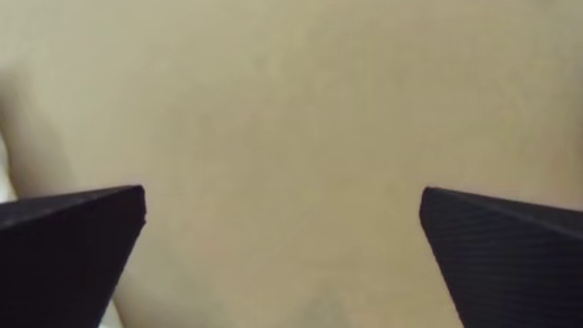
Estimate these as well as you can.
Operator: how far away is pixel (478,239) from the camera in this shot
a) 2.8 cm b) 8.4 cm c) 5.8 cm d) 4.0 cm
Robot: b) 8.4 cm
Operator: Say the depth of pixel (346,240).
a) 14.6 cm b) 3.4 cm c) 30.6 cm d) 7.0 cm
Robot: c) 30.6 cm
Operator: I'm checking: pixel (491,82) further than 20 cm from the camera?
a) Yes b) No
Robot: a) Yes
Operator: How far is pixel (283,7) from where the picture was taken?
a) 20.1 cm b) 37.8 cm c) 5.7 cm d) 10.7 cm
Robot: b) 37.8 cm
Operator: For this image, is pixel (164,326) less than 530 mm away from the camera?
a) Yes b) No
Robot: a) Yes
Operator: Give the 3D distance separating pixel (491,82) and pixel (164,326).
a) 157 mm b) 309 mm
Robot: b) 309 mm
